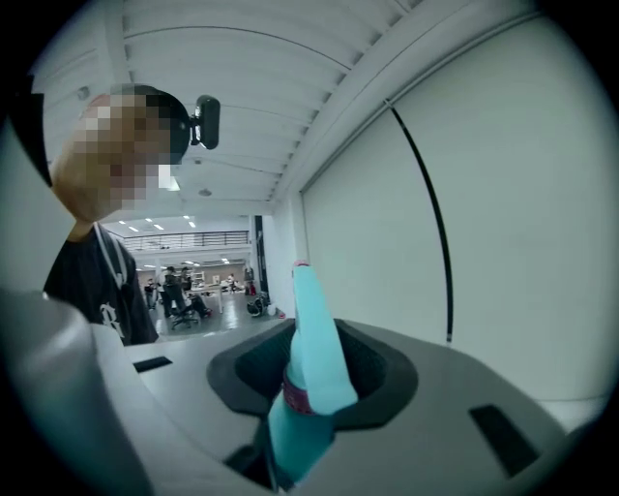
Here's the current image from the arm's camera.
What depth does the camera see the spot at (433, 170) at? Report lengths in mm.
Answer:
719 millimetres
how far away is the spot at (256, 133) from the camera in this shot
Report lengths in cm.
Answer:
138.9 centimetres
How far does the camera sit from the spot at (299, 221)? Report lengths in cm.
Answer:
231.2 centimetres
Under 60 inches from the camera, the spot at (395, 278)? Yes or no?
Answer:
Yes
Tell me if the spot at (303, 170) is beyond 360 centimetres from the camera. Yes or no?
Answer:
No
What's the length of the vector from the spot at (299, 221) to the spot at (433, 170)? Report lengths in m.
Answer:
1.884 metres
